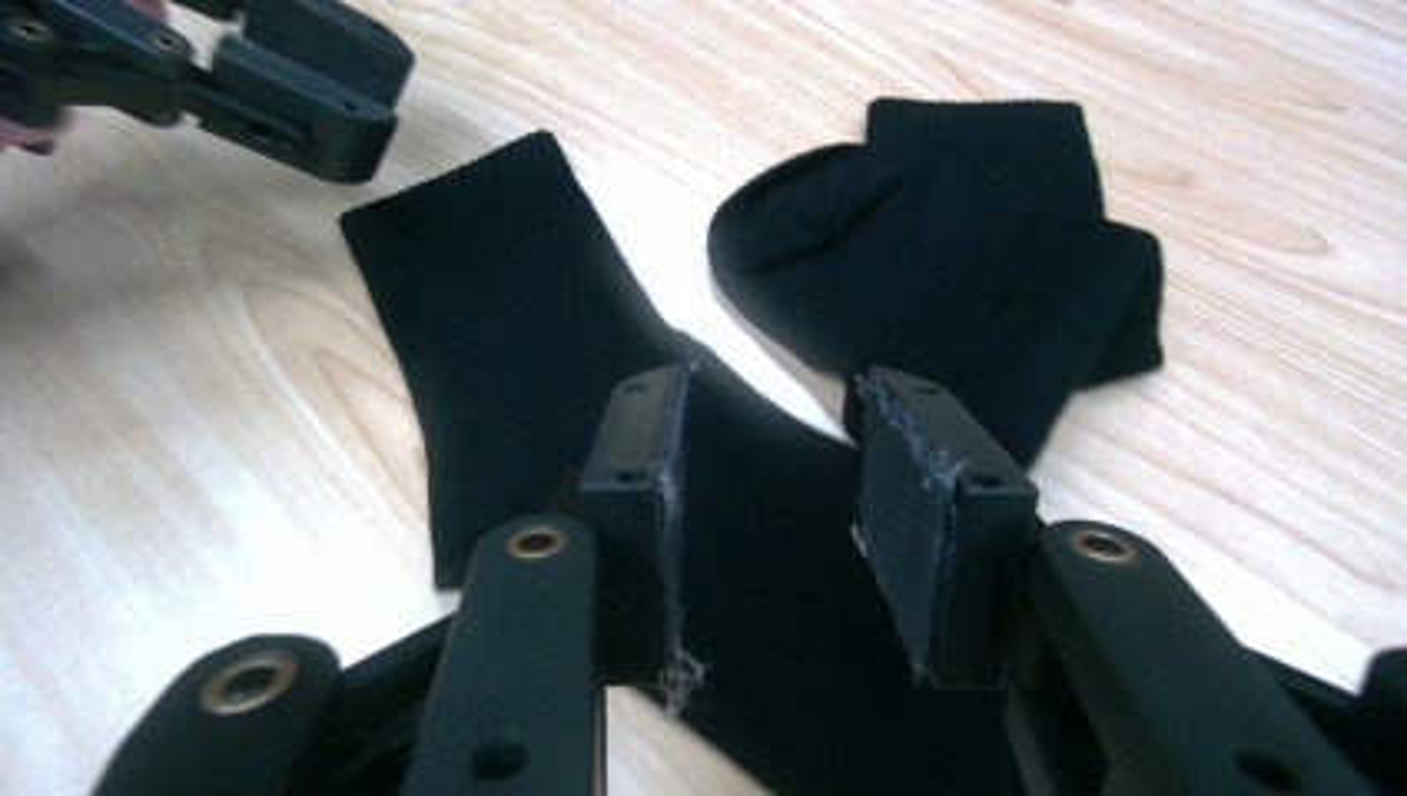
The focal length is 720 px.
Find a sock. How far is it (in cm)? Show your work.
Location: (519, 323)
Opposite edges: (414, 394), (646, 295)
Span in the image = √((646 - 414)² + (394 - 295)²) = 252 px
Actual span ≈ 7.2 cm
Distance from the camera = focal length × actual span / span in the image = 720 × 7.2 / 252 = 20.6 cm
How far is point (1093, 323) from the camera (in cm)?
17.7
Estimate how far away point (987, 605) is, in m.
0.08
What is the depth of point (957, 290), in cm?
19.8
